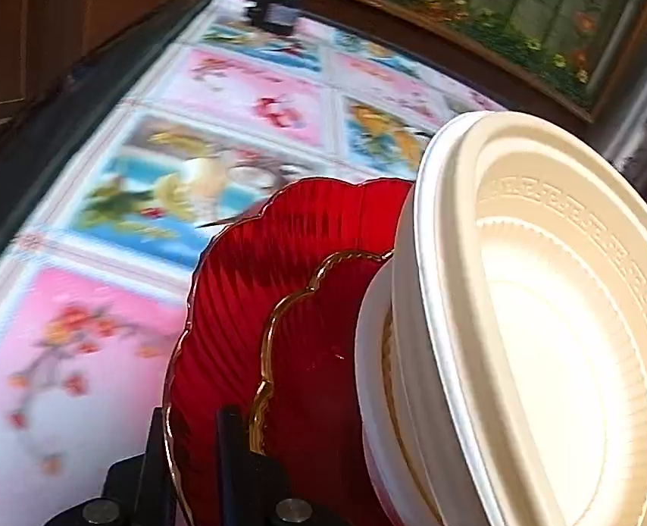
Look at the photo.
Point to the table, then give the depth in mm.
column 7, row 348, 137mm
